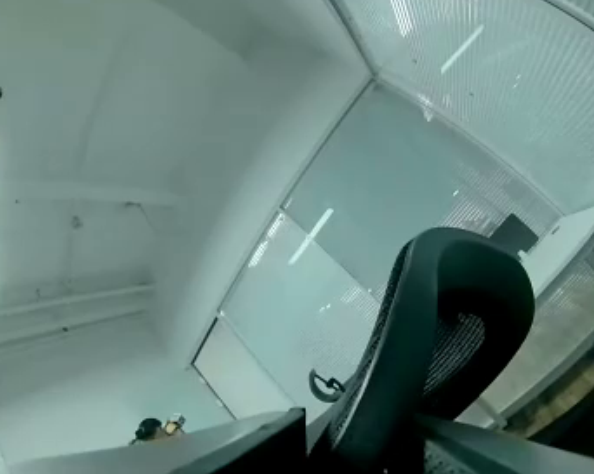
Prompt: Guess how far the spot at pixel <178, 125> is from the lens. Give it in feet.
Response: 8.8 feet

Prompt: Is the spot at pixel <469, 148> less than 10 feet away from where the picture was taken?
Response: Yes

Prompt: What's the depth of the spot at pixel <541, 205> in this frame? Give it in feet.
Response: 4.0 feet

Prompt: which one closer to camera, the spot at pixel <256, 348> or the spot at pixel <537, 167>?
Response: The spot at pixel <537, 167>

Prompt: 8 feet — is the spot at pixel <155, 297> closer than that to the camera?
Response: No

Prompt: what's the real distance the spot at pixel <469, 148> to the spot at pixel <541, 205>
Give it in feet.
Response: 2.0 feet

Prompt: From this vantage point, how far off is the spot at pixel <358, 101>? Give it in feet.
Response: 6.4 feet

